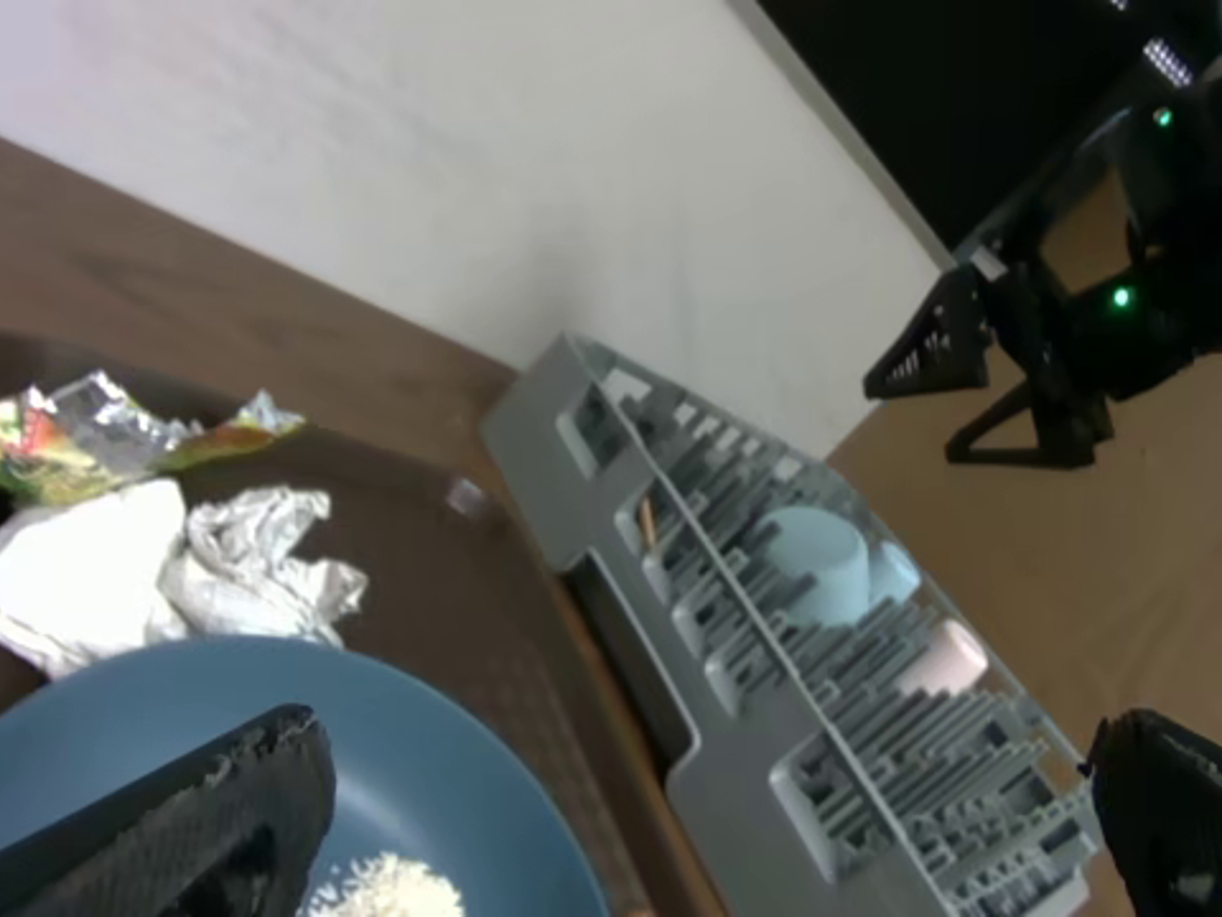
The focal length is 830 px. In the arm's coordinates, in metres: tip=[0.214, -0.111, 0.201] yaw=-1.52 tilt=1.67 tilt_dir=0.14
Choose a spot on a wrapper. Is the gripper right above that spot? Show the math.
Wrapper: at (70, 444)
Where the gripper would land: below the image
Offset right in the image ≈ -0.156 m
Offset up in the image ≈ 0.211 m
Image right, in the arm's axes = (cos(yaw), sin(yaw)) = (cos(-1.52), sin(-1.52)) = (0.051, -0.999)
Image up, in the arm's axes = (-sin(yaw), cos(yaw)) = (0.999, 0.051)
Move = offset right × image right + offset up × image up = -0.156 × (0.051, -0.999) + 0.211 × (0.999, 0.051) = (0.203, 0.167) m
Target = tip + move = (0.214, -0.111) + (0.203, 0.167) = (0.417, 0.056) m
Distance to move = √(0.203² + 0.167²) = 0.263 m
Lined up (within 0.02 m)? 0.263 ≥ 0.02, so no
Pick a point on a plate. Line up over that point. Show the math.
Plate: at (441, 801)
Where the gripper would land: below the image
Offset right in the image ≈ 0.032 m
Offset up in the image ≈ 0.172 m
Image right, in the arm's axes = (cos(yaw), sin(yaw)) = (cos(-1.52), sin(-1.52)) = (0.051, -0.999)
Image up, in the arm's axes = (-sin(yaw), cos(yaw)) = (0.999, 0.051)
Move = offset right × image right + offset up × image up = 0.032 × (0.051, -0.999) + 0.172 × (0.999, 0.051) = (0.173, -0.023) m
Target = tip + move = (0.214, -0.111) + (0.173, -0.023) = (0.387, -0.134) m
Distance to move = √(0.173² + (-0.023)²) = 0.175 m
Lined up already (within 0.02 m)? 0.175 ≥ 0.02, so no
